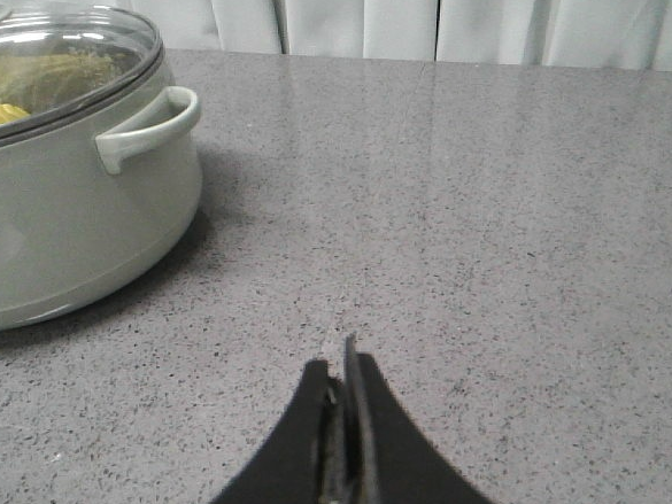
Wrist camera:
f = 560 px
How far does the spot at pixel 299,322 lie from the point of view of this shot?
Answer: 14.3in, roughly.
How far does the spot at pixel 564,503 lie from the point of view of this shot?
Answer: 10.5in, roughly.
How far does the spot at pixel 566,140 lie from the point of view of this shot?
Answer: 20.8in, roughly.
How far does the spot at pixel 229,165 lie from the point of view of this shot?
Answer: 20.6in, roughly.
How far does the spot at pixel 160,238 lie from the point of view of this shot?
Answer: 14.9in, roughly.
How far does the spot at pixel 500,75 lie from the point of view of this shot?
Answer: 25.7in, roughly.
